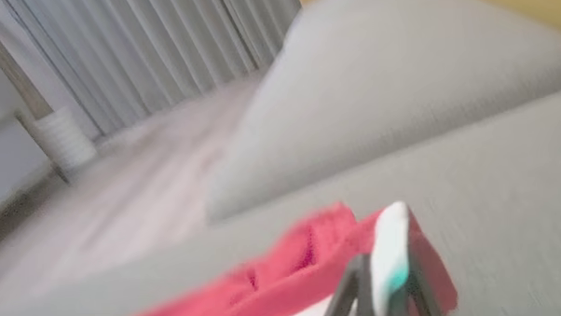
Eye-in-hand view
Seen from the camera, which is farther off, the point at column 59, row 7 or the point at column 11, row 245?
The point at column 59, row 7, I'd say.

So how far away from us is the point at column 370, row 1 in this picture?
The camera is 4.6 ft from the point at column 370, row 1.

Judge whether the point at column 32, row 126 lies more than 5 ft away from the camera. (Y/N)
Y.

